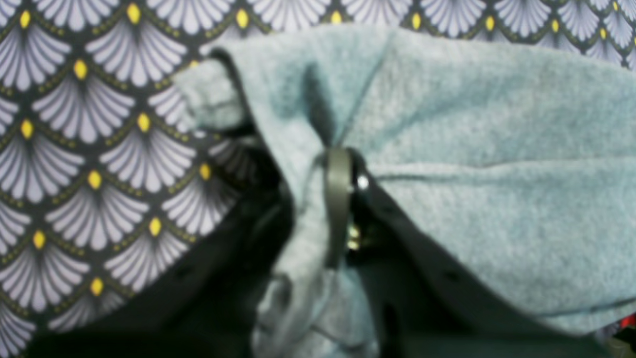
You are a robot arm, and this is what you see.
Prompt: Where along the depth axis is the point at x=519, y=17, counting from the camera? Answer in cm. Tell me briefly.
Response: Around 13.6 cm.

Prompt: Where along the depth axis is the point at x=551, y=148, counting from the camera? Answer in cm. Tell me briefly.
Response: Around 12.9 cm.

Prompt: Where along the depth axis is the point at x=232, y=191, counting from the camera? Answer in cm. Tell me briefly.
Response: Around 11.3 cm.

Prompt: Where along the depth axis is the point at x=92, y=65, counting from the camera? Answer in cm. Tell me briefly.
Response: Around 10.2 cm.

